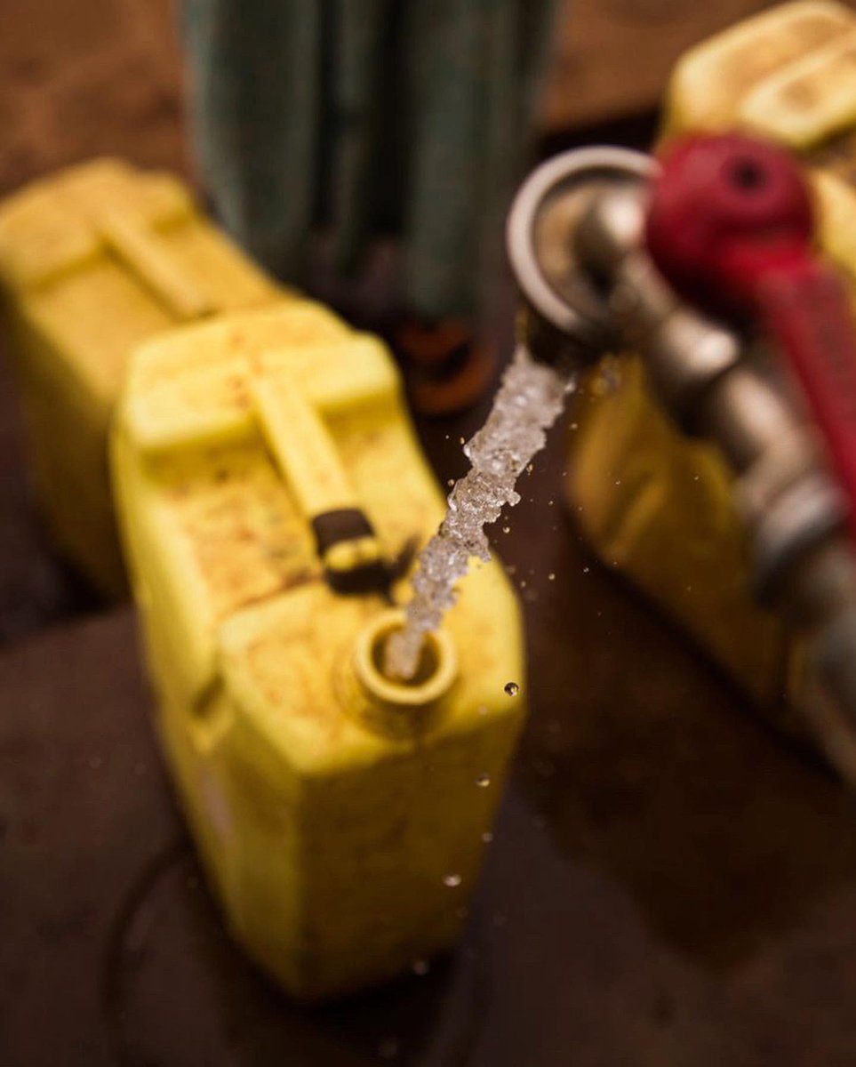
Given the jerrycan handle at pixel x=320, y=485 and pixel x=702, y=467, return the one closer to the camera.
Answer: The jerrycan handle at pixel x=320, y=485
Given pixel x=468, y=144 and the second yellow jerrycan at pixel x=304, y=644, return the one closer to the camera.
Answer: The second yellow jerrycan at pixel x=304, y=644
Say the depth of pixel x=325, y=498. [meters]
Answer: ~1.073 m
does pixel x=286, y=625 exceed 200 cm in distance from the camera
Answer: No
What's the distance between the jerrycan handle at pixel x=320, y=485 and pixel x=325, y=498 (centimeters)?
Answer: ~1.0 cm
